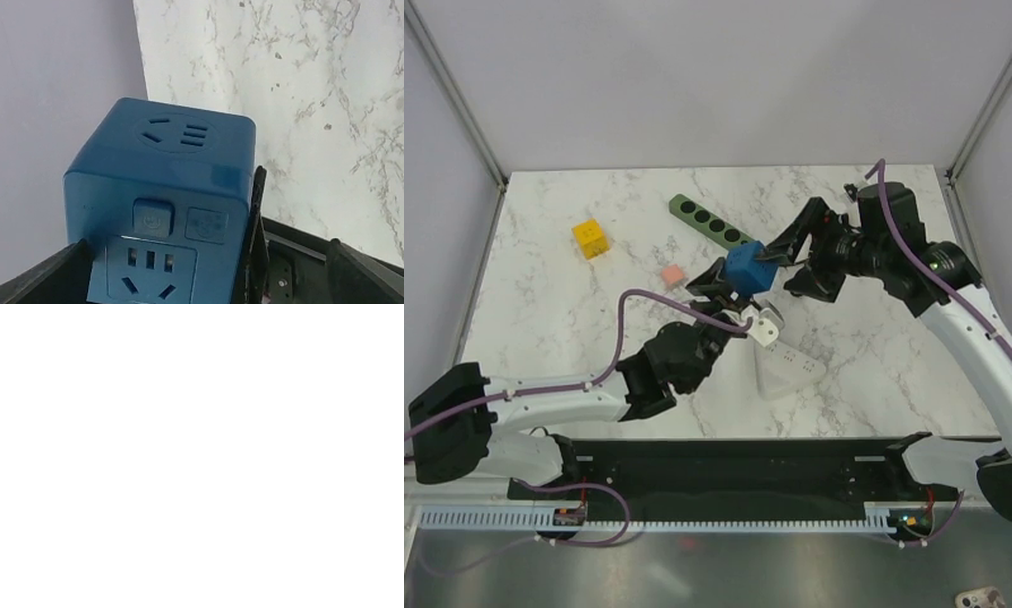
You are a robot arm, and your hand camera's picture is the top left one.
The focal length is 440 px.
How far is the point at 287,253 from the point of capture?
0.58 metres

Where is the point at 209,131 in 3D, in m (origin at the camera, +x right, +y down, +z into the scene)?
(0.003, -0.007, 0.165)

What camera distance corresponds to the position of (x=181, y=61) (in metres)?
0.70

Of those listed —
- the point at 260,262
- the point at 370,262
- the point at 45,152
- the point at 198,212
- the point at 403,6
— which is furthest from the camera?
the point at 45,152

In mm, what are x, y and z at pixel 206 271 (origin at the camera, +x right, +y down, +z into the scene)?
(2, 41, 148)

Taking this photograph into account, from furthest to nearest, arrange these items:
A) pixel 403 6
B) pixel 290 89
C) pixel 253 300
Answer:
pixel 290 89, pixel 403 6, pixel 253 300

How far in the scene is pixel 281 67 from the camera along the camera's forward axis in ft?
1.72

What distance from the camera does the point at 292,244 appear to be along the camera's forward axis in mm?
579

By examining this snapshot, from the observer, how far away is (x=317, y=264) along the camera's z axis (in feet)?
1.79

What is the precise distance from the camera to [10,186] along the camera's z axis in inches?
29.97

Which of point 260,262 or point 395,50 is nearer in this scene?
point 260,262

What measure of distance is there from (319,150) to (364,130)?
0.07 meters

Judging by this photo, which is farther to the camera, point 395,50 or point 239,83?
point 239,83

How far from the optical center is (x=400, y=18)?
0.39 metres

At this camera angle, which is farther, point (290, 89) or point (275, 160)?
point (275, 160)

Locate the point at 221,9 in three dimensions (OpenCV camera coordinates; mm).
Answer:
(25, -183, 590)

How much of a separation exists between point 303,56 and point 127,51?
0.45m

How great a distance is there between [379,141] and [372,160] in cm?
2.3

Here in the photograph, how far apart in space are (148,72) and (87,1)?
16.0 cm

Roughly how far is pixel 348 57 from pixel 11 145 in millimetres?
566

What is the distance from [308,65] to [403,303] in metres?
0.43

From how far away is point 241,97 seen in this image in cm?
59.8

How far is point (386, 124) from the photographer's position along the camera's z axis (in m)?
0.42
